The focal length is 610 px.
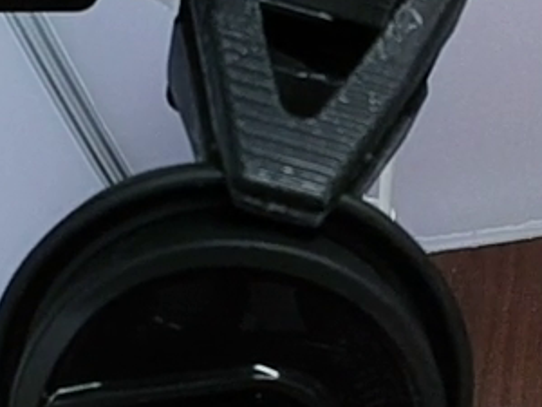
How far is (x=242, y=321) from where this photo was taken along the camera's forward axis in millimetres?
88

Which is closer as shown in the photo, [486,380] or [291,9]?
[291,9]

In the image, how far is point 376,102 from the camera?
98 mm

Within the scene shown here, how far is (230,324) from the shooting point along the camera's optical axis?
3.47 inches

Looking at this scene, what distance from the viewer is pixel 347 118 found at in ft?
0.31

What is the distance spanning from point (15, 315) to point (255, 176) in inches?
1.77

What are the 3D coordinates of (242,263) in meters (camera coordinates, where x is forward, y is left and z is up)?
(0.084, 0.004, -0.008)

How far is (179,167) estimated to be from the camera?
0.301 ft

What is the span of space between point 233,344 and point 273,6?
0.225 feet

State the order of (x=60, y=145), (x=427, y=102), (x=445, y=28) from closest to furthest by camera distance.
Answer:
(x=445, y=28) < (x=427, y=102) < (x=60, y=145)

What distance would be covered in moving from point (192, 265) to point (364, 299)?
0.080ft

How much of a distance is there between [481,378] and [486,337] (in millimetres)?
47

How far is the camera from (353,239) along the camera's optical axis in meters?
0.09

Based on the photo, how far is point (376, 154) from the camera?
9.8 centimetres

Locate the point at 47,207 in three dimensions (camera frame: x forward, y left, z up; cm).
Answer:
(72.6, 27.8, -0.8)

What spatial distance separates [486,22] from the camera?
0.53 meters

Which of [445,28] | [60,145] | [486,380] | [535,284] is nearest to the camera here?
[445,28]

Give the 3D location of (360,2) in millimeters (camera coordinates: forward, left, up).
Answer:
(119, -19, 41)

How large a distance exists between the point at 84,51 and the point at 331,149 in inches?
27.66

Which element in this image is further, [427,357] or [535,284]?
[535,284]

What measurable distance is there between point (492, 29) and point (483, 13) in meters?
0.02

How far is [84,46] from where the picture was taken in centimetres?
71.9

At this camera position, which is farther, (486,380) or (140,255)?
(486,380)
